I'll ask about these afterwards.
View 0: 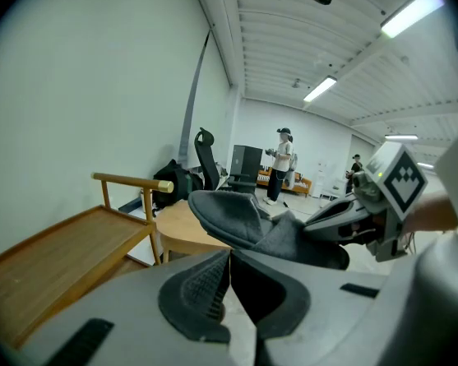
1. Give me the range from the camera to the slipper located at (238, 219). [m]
0.2 m
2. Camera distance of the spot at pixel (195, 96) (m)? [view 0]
1.3 m
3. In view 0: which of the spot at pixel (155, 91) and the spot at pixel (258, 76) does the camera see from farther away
the spot at pixel (258, 76)
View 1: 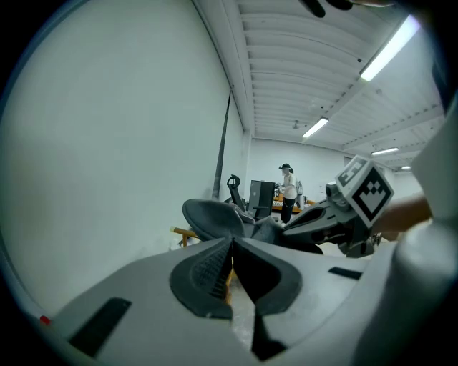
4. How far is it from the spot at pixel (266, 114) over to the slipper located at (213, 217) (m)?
3.3 m
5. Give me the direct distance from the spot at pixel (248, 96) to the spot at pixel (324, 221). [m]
2.5 m
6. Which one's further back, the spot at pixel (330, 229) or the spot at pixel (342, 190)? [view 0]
the spot at pixel (342, 190)
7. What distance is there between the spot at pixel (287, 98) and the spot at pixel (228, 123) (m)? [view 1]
1.6 m
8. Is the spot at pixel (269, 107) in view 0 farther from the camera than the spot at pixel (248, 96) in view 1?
yes
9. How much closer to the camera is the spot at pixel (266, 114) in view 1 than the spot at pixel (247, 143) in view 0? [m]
1.0 m
